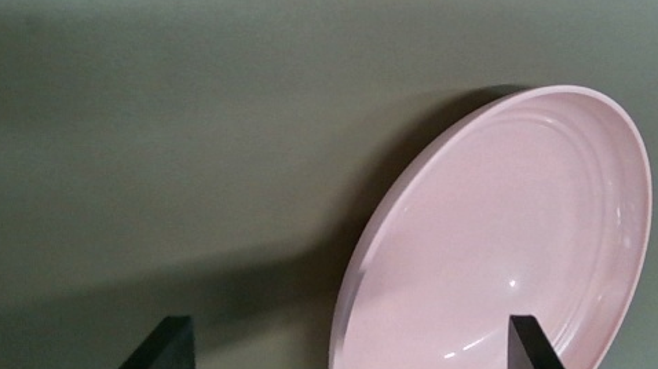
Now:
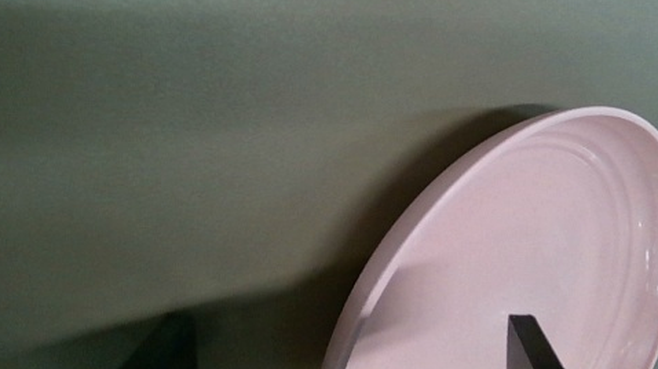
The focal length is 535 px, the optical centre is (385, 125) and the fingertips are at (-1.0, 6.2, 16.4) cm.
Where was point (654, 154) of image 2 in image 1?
[618, 126]
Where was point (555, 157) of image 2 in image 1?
[530, 129]
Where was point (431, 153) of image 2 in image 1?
[420, 129]
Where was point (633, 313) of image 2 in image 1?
[609, 263]
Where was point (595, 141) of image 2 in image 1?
[565, 115]
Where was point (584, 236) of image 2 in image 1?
[561, 197]
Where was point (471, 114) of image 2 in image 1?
[455, 95]
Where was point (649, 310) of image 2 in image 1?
[622, 259]
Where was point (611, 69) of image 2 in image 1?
[581, 51]
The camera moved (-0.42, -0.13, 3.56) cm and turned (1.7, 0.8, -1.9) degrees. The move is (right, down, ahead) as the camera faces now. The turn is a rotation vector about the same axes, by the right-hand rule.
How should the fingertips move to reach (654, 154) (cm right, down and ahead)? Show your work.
Same point in image 1: (618, 126)
Lens distortion: small
Corrected for the turn = (618, 126) rotated by (-1.7, -0.8, 1.9) degrees = (609, 149)
Shift in x = 609 - 654 = -45 px
Pixels from centre = 609 - 385 = 224 px
Depth = (focal length × move right - pixels from centre × move ahead) / shift = (535 × (-0.42) - 224 × 3.56) / (-45) = (-224.7 - 797.44) / (-45) = -1022.14 / (-45) = 22.7 cm
Right of the camera = (x - centre x) × depth / focal length = (654 - 385) × 22.7 / 535 = 11.4 cm
Down from the camera = (y - centre y) × depth / focal length = (154 - 125) × 22.7 / 535 = 1.2 cm
Offset = (right, down, depth) - fingertips = (11.4, 1.2, 22.7) - (-1.0, 6.2, 16.4) = (12.4, -5.0, 6.3) cm
Between the fingers? no
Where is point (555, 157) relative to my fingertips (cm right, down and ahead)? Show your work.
Same point in image 1: (530, 129)
Lens distortion: small
Corrected for the turn = (530, 129) rotated by (-1.7, -0.8, 1.9) degrees = (522, 150)
Shift in x = 522 - 555 = -33 px
Pixels from centre = 522 - 385 = 137 px
Depth = (focal length × move right - pixels from centre × move ahead) / shift = (535 × (-0.42) - 137 × 3.56) / (-33) = (-224.7 - 487.72) / (-33) = -712.42 / (-33) = 21.6 cm
Right of the camera = (x - centre x) × depth / focal length = (555 - 385) × 21.6 / 535 = 6.9 cm
Down from the camera = (y - centre y) × depth / focal length = (157 - 125) × 21.6 / 535 = 1.3 cm
Offset = (right, down, depth) - fingertips = (6.9, 1.3, 21.6) - (-1.0, 6.2, 16.4) = (7.9, -4.9, 5.2) cm
Between the fingers? no
